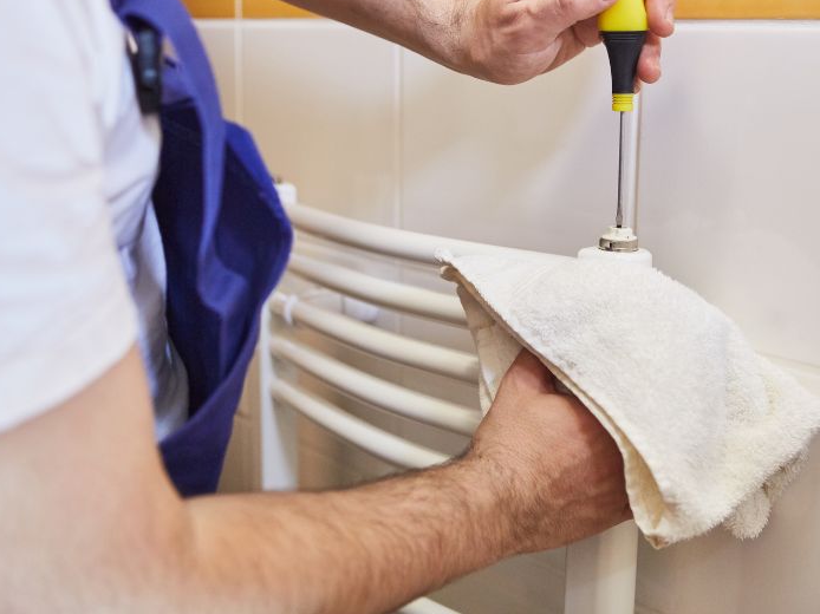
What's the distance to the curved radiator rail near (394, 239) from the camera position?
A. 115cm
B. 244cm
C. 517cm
A
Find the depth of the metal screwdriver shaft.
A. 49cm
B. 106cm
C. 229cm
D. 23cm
B
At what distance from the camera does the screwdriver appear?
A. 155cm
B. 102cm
B
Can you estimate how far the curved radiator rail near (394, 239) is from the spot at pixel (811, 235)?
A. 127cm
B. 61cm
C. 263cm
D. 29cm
D
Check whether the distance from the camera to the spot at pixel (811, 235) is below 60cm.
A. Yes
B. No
B
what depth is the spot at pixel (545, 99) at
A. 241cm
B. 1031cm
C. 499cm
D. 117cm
D
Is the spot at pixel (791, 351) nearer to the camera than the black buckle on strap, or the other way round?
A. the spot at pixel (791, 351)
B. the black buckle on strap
B
